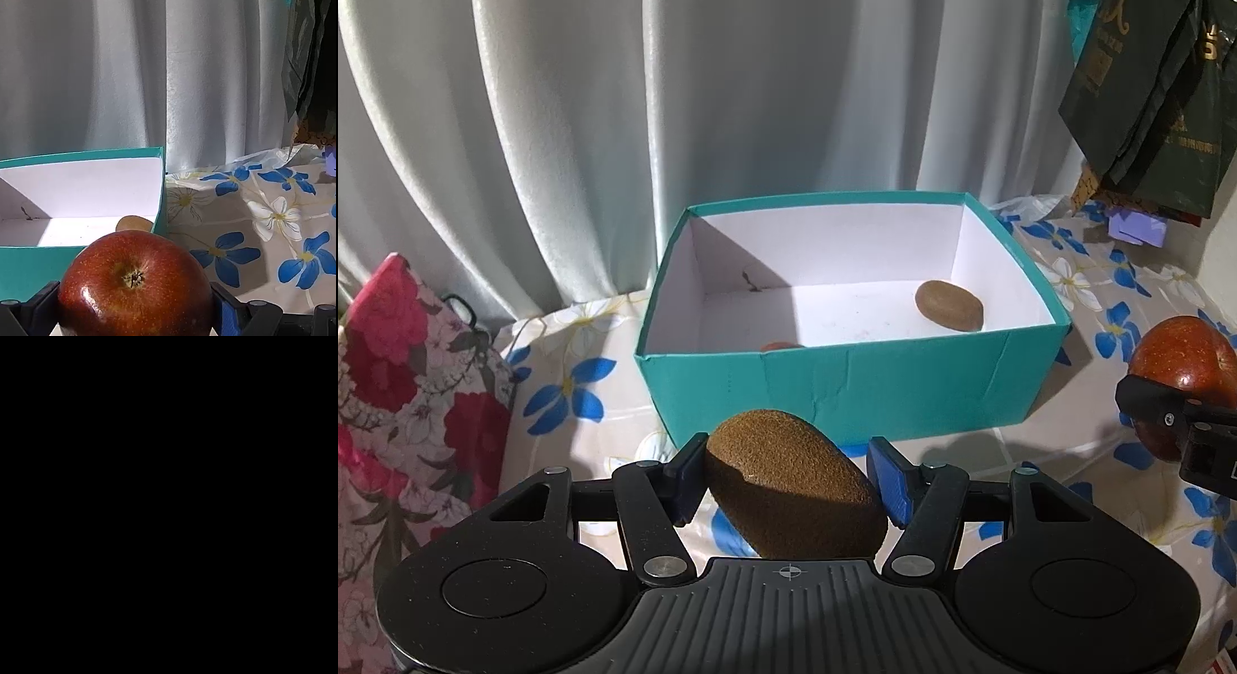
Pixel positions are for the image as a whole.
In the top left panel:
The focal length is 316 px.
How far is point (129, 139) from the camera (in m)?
0.544
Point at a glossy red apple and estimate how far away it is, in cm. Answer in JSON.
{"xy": [135, 301], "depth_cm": 10.3}
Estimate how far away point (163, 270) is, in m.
0.110
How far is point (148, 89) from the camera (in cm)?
49.8
